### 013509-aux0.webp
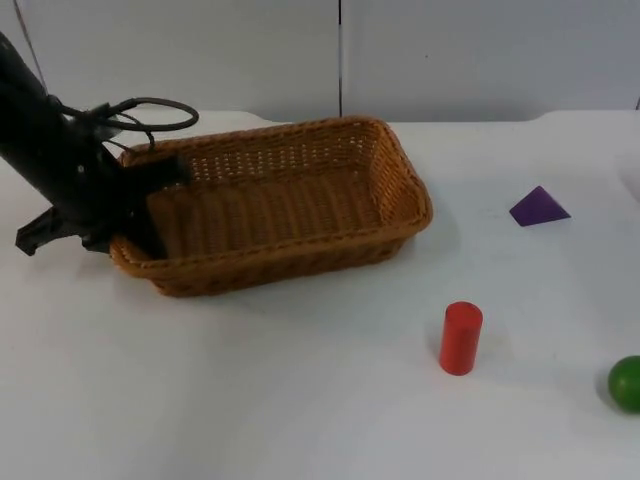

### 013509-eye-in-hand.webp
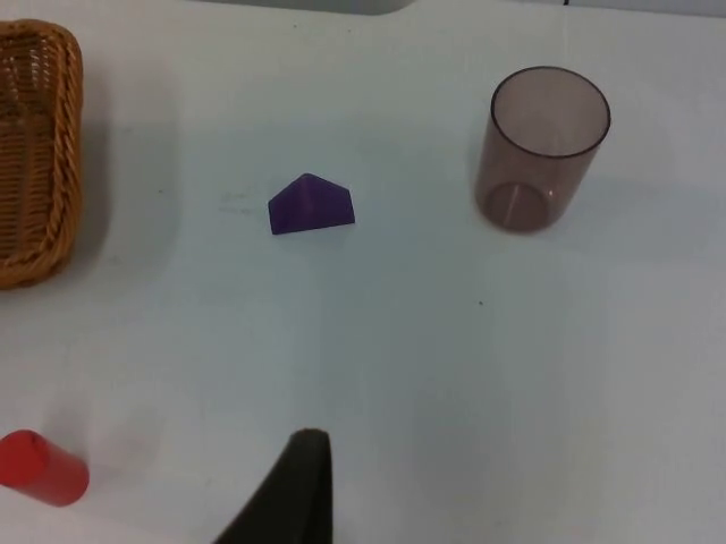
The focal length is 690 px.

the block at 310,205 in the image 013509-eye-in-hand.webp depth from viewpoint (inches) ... 18.1
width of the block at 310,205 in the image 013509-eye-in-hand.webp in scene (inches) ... 1.5
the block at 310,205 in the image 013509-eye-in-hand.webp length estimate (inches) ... 2.3
